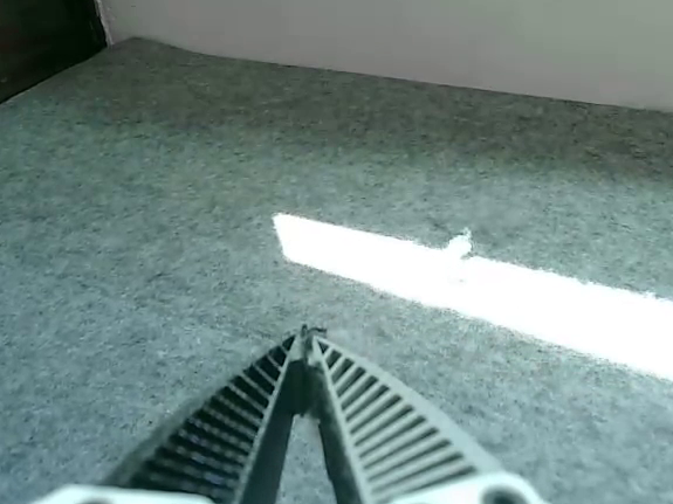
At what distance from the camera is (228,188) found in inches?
13.89

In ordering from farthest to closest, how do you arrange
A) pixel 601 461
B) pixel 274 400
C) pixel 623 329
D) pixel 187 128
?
pixel 187 128
pixel 623 329
pixel 601 461
pixel 274 400

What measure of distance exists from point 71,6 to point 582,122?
473 mm

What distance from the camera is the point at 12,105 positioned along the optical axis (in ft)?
1.507

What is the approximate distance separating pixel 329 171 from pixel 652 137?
228mm

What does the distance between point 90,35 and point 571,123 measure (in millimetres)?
462

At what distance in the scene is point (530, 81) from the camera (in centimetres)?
42.2

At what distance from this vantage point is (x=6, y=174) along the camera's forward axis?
37.9 cm

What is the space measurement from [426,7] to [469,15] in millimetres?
35

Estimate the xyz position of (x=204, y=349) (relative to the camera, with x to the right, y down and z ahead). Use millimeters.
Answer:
(-64, 47, 255)

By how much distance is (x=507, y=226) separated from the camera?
0.310 metres

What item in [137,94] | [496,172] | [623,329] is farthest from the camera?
[137,94]

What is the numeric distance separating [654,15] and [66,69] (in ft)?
1.648

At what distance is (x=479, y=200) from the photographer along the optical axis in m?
0.329

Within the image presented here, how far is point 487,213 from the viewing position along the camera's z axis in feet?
1.050

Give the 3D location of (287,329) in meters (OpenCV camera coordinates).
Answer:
(-0.024, 0.038, 0.261)

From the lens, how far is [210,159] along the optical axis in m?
0.381

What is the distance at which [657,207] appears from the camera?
316 millimetres

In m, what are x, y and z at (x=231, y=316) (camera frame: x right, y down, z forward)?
(-0.054, 0.033, 0.270)

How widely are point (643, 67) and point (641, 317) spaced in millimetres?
223

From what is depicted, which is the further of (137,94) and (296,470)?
(137,94)

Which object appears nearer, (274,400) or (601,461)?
(274,400)

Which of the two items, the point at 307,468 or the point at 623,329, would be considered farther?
the point at 623,329
